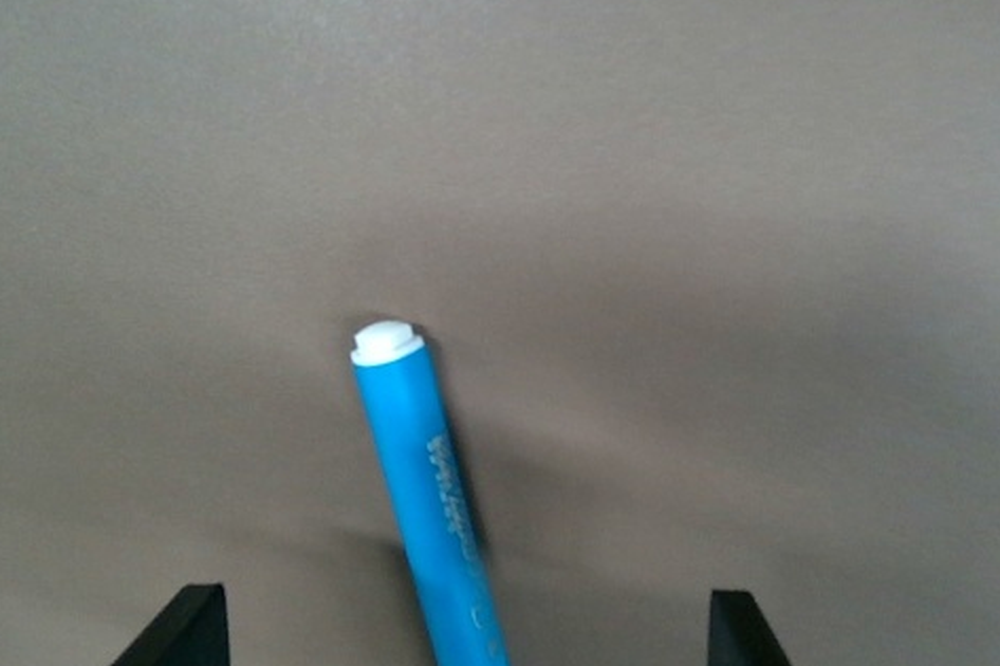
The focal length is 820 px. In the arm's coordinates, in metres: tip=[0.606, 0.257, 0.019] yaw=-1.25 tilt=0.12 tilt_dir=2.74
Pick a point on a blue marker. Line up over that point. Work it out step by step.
Blue marker: at (392, 362)
Spot straight below the gripper: (484, 581)
Gap right in the picture ≈ -0.016 m
Gap up in the picture ≈ 0.050 m
Picture right, in the arm's axes = (cos(yaw), sin(yaw)) = (cos(-1.25), sin(-1.25)) = (0.315, -0.949)
Picture up, in the arm's axes = (-sin(yaw), cos(yaw)) = (0.949, 0.315)
Move = gap right × picture right + gap up × picture up = -0.016 × (0.315, -0.949) + 0.050 × (0.949, 0.315) = (0.042, 0.031) m
Goal = tip + move = (0.606, 0.257) + (0.042, 0.031) = (0.648, 0.288) m
Distance to move = √(0.042² + 0.031²) = 0.052 m
Lined up to begin with (within 0.02 m)? 0.052 ≥ 0.02, so no
